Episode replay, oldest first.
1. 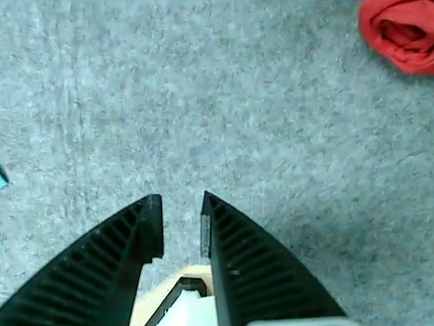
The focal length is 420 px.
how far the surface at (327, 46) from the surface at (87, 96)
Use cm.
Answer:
12.9 centimetres
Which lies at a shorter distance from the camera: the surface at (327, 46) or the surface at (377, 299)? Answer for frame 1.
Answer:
The surface at (327, 46)
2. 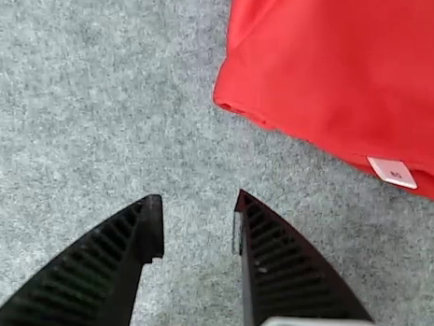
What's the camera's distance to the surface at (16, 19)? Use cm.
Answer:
19.1 centimetres
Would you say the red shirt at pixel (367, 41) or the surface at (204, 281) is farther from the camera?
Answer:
The surface at (204, 281)
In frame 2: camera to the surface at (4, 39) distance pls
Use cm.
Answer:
19.3 centimetres
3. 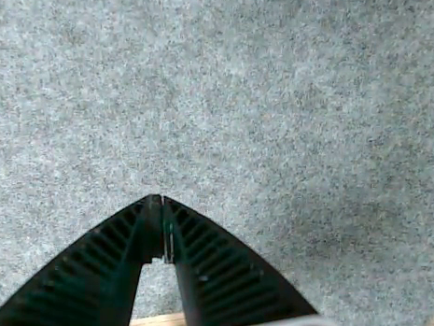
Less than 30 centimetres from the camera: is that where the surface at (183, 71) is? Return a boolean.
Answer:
True
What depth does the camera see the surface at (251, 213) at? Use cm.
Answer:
23.9 centimetres
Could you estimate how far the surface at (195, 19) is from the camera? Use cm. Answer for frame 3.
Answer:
19.5 centimetres
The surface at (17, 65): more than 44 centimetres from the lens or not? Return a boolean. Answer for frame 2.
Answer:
False
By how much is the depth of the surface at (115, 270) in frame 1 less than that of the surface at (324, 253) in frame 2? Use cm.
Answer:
14.1 centimetres
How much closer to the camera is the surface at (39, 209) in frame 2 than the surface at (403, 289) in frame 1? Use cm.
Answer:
5.7 centimetres
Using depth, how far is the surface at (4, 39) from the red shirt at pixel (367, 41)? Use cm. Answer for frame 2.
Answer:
16.9 centimetres
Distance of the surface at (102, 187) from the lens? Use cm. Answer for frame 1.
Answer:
24.3 centimetres
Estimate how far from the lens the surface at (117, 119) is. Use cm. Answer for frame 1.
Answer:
22.9 centimetres
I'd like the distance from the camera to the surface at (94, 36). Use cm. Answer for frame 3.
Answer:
19.4 centimetres
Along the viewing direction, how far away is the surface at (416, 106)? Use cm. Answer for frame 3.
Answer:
22.1 centimetres
